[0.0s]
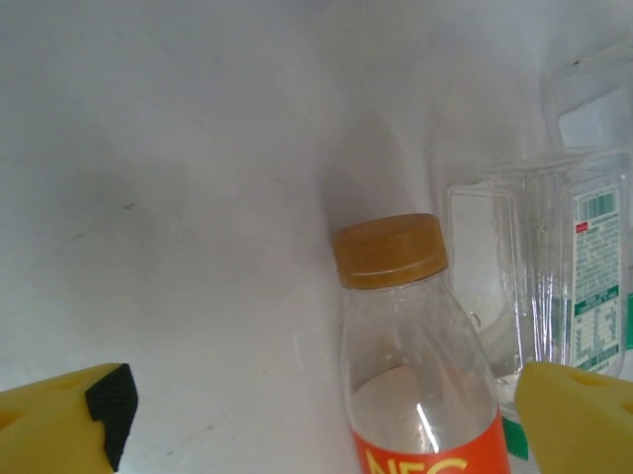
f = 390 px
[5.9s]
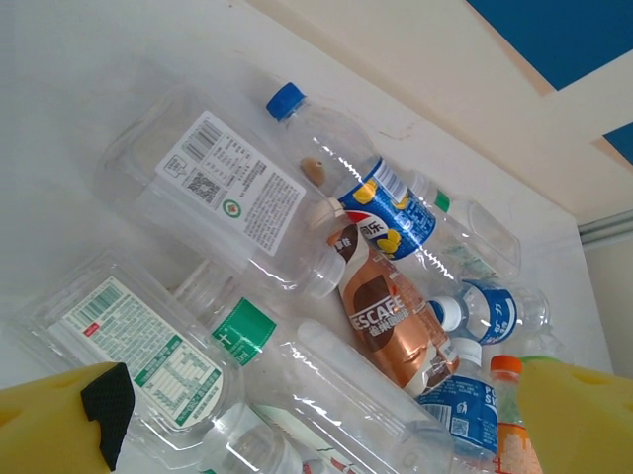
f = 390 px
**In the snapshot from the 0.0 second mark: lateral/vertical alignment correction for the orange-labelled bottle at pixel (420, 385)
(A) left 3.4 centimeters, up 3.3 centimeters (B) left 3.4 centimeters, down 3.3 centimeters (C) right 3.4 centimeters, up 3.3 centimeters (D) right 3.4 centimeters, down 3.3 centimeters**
(D)

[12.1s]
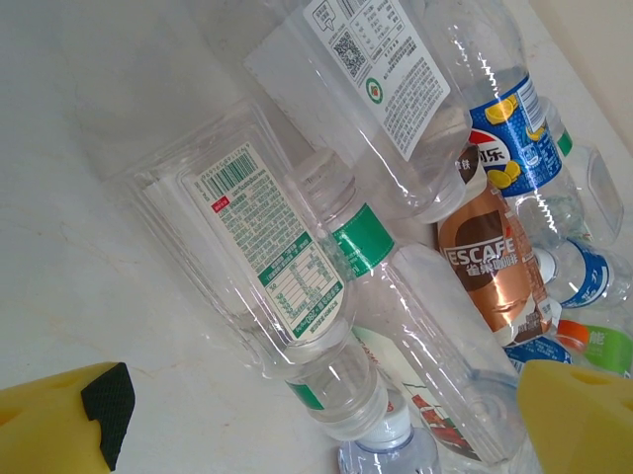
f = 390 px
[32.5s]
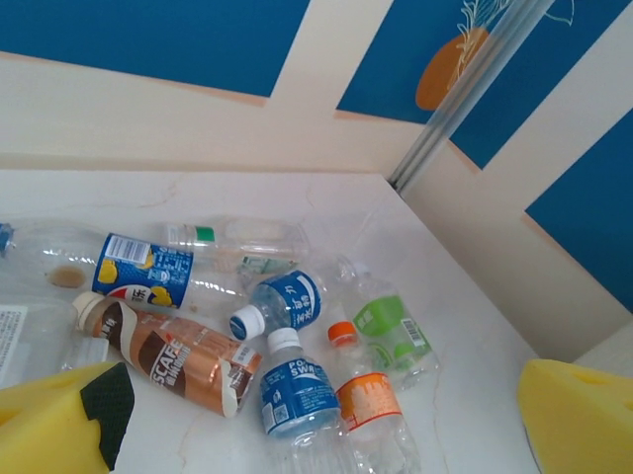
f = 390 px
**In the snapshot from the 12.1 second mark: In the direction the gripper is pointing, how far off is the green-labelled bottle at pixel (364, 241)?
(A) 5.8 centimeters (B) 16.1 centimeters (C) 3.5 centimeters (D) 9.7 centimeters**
(D)

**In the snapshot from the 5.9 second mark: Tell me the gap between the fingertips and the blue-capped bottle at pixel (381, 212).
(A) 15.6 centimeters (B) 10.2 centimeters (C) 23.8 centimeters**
(C)

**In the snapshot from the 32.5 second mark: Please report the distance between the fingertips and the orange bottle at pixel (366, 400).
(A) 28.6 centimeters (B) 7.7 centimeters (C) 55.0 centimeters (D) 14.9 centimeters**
(A)

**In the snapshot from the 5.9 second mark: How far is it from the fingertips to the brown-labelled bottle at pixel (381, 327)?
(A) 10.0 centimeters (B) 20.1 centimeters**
(B)

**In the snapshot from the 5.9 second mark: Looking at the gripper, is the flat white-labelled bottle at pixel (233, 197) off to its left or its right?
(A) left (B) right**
(A)

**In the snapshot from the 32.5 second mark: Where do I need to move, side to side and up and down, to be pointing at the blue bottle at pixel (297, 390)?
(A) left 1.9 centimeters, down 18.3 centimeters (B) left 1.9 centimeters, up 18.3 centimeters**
(A)

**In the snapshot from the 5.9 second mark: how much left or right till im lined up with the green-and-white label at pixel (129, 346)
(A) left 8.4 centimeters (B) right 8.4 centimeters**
(A)

